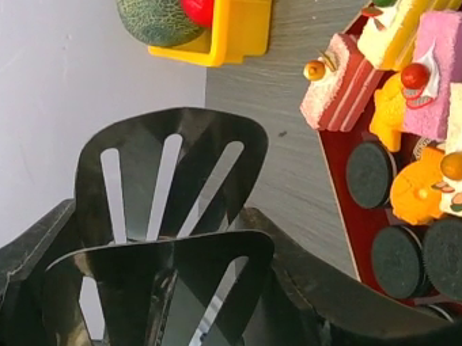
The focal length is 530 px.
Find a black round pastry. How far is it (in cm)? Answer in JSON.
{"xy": [371, 171], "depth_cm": 35.1}
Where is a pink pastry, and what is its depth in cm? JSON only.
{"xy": [458, 46], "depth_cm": 26.1}
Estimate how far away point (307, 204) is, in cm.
45.5
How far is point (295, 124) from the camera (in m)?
0.47
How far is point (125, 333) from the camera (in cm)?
11.3
